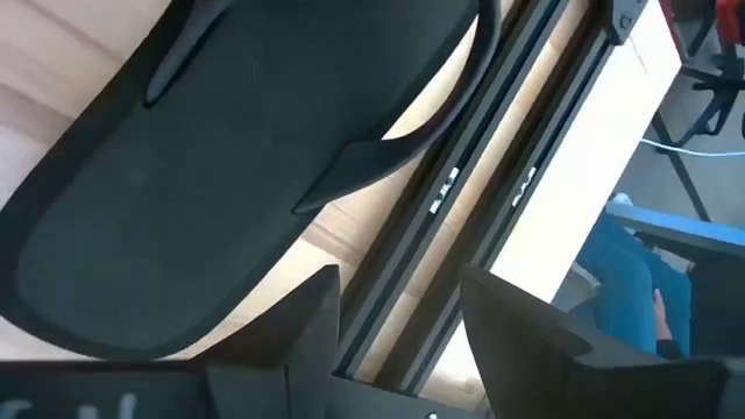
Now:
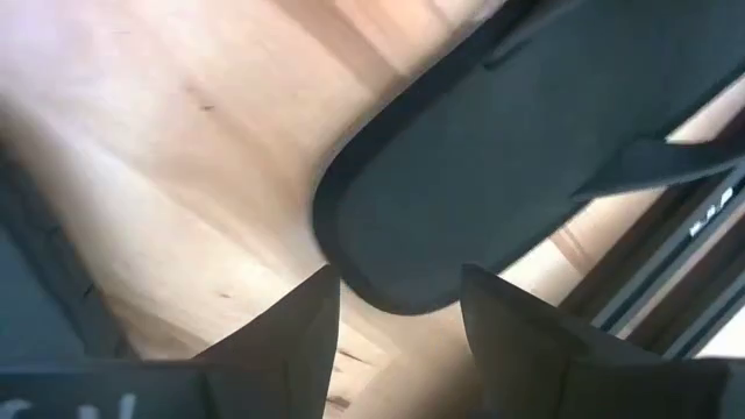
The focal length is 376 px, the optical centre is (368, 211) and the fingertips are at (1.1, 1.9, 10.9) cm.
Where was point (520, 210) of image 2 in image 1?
[248, 229]
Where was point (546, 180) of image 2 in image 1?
[266, 197]
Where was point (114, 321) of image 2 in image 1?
out of view
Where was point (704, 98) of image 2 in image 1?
[410, 90]
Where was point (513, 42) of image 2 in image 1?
[170, 70]
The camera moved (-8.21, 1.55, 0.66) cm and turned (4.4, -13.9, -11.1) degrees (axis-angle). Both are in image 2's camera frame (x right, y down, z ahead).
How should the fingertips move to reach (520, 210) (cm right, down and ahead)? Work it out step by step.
Match in image 1: (248, 229)
Lens distortion: small
With the camera's turn undone = (248, 229) rotated by (-4.4, 13.9, 11.1) degrees = (338, 243)
Shift in x = 338 - 520 = -182 px
Pixels from centre = 338 - 368 = -30 px
Depth = (focal length · move right - pixels from centre · move ahead) / shift = (376 · (-8.21) - (-30) · 0.66) / (-182) = (-3086.96 - (-19.8)) / (-182) = -3067.16 / (-182) = 16.9 cm
Right of the camera = (x - centre x) · depth / focal length = (520 - 368) · 16.9 / 376 = 6.8 cm
Down from the camera = (y - centre y) · depth / focal length = (210 - 211) · 16.9 / 376 = 0.0 cm
From the fingertips = (right, down, depth) - fingertips = (6.8, 0.0, 16.9) - (1.1, 1.9, 10.9) = (5.7, -1.9, 6.0) cm
Between the fingers? no
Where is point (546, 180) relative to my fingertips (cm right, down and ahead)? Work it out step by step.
Match in image 1: (266, 197)
Lens distortion: small
With the camera's turn undone = (266, 197) rotated by (-4.4, 13.9, 11.1) degrees = (361, 216)
Shift in x = 361 - 546 = -185 px
Pixels from centre = 361 - 368 = -7 px
Depth = (focal length · move right - pixels from centre · move ahead) / shift = (376 · (-8.21) - (-7) · 0.66) / (-185) = (-3086.96 - (-4.62)) / (-185) = -3082.34 / (-185) = 16.7 cm
Right of the camera = (x - centre x) · depth / focal length = (546 - 368) · 16.7 / 376 = 7.9 cm
Down from the camera = (y - centre y) · depth / focal length = (180 - 211) · 16.7 / 376 = -1.4 cm
From the fingertips = (right, down, depth) - fingertips = (7.9, -1.4, 16.7) - (1.1, 1.9, 10.9) = (6.8, -3.3, 5.8) cm
Between the fingers? no
